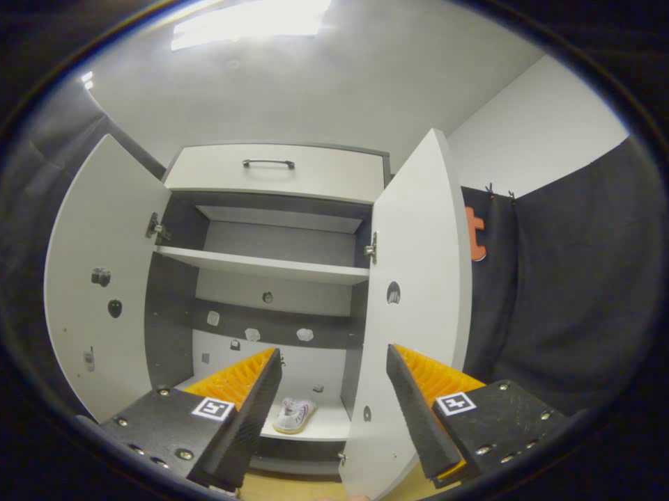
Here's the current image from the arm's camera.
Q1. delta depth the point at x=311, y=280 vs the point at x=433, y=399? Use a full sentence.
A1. Measured from the camera, the point at x=311, y=280 sits behind the point at x=433, y=399 by 516 millimetres.

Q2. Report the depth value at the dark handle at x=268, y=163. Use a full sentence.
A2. The distance between the camera and the dark handle at x=268, y=163 comes out to 407 millimetres.

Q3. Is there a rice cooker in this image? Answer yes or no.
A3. No.

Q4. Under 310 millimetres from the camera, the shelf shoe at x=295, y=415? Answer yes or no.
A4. No.

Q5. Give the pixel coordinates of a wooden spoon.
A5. The camera can't see the wooden spoon from here.

